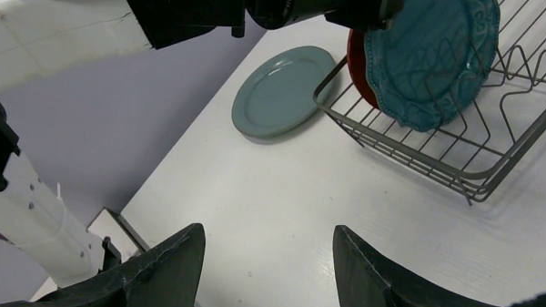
The dish rack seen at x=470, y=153 sits 0.38 metres from the gripper's fingertips.
